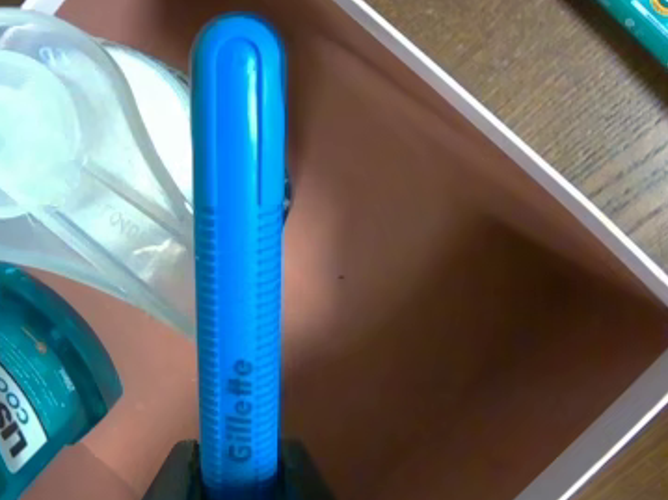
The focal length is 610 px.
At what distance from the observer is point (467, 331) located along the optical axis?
0.25 meters

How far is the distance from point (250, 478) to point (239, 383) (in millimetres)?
14

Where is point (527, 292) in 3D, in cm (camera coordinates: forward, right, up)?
(25.2, 7.5, -1.7)

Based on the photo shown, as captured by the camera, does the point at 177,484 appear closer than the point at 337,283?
Yes

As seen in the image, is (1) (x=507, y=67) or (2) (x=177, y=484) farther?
(1) (x=507, y=67)

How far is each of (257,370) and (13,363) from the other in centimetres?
14.3

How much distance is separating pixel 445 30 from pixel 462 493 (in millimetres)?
170

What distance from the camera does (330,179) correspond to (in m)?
0.25

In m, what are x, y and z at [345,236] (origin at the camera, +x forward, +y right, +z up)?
(0.248, 0.004, 0.005)

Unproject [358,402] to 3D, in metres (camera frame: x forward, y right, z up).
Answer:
(0.255, 0.009, -0.064)

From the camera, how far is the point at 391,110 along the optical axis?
23.6cm

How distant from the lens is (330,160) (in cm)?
24.5

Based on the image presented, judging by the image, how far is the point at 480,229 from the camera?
24.9 cm

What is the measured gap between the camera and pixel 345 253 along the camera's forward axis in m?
0.25

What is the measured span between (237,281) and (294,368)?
190 mm

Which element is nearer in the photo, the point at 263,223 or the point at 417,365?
the point at 263,223

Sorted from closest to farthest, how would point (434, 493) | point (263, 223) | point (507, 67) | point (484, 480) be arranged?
point (263, 223) < point (484, 480) < point (434, 493) < point (507, 67)

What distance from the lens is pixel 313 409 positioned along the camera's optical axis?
25.5 cm

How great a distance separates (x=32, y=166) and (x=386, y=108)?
17.2cm

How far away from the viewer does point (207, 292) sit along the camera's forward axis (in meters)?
0.07

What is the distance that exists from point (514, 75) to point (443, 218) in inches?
2.43

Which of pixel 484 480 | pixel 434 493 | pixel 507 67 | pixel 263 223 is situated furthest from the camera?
pixel 507 67

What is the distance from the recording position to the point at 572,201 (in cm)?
16.1
